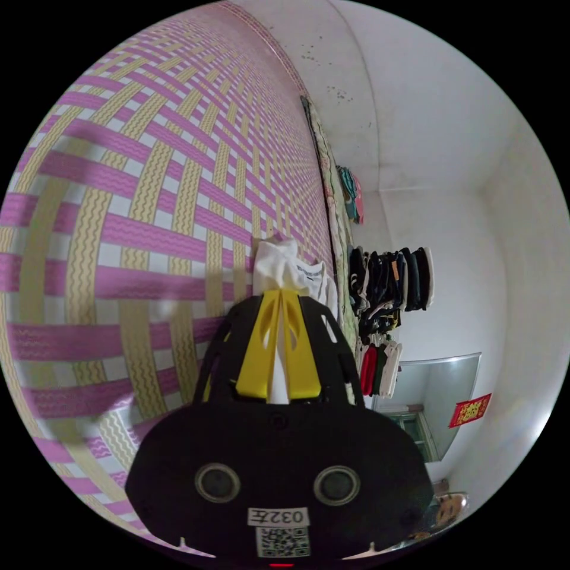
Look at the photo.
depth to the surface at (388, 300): 78.7 cm
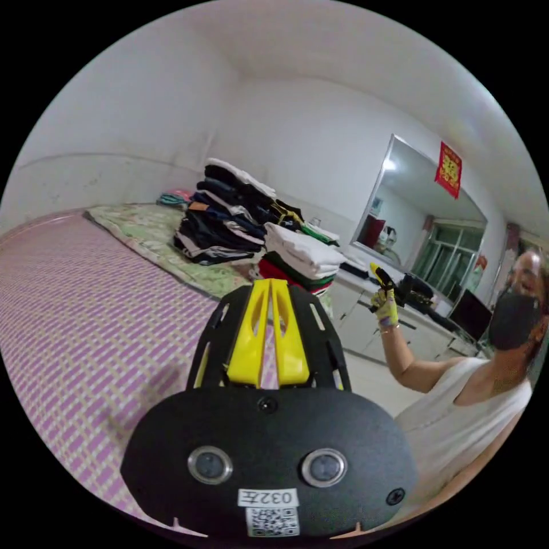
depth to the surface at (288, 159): 154.8 cm
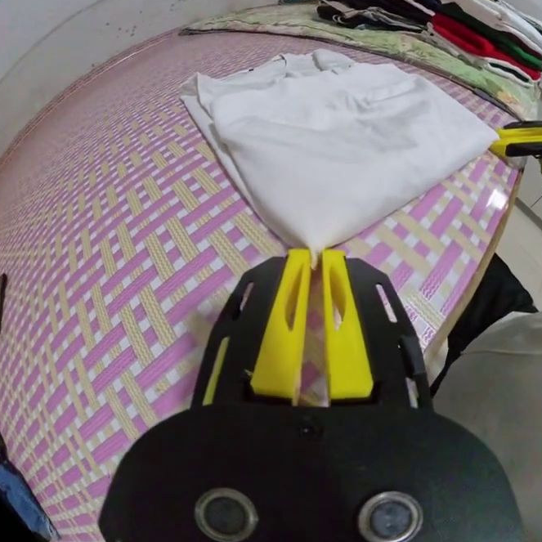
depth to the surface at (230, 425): 5.3 cm
